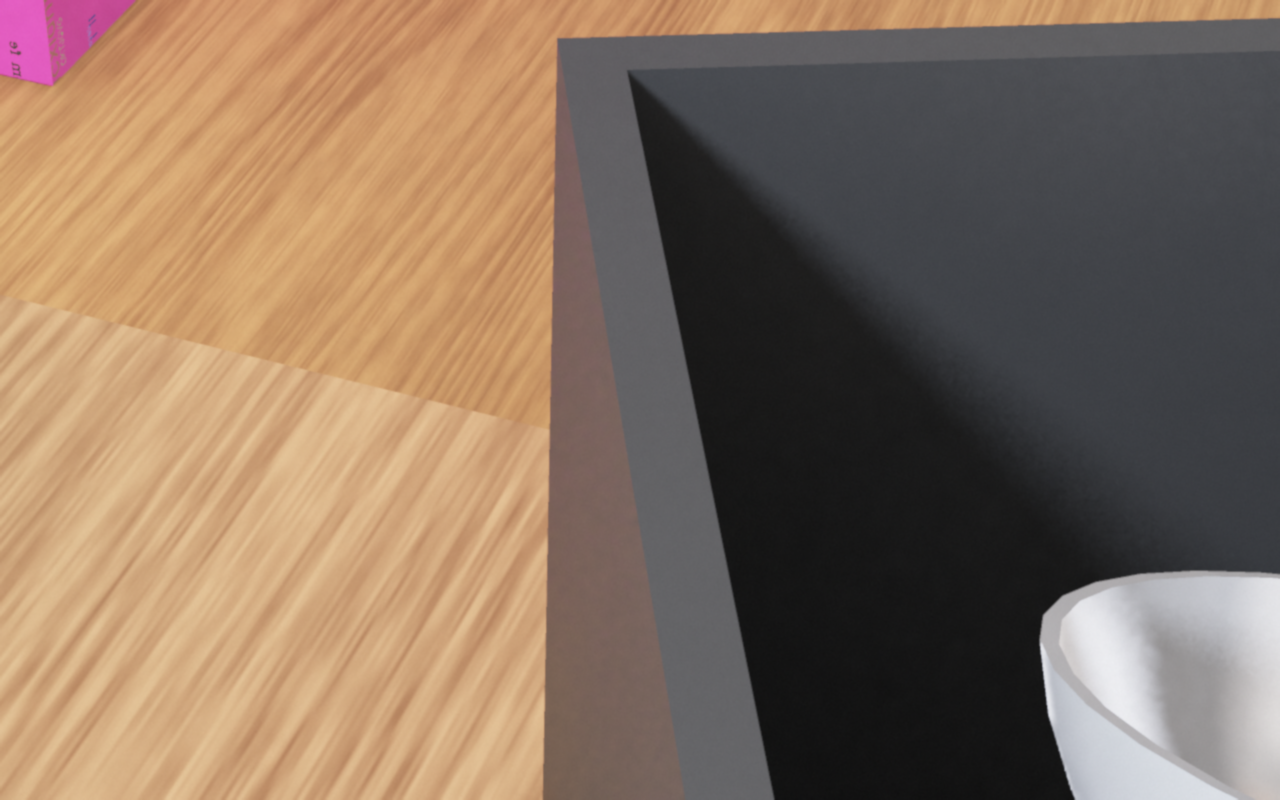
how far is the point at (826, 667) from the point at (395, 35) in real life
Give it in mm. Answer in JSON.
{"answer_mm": 1638}
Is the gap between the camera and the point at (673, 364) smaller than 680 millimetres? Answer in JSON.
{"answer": true}
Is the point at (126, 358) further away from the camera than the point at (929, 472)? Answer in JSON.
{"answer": true}
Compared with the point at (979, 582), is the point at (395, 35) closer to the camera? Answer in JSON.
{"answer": false}
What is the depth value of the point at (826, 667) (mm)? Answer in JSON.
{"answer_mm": 640}
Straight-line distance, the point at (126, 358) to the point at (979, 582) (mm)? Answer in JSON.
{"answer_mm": 298}
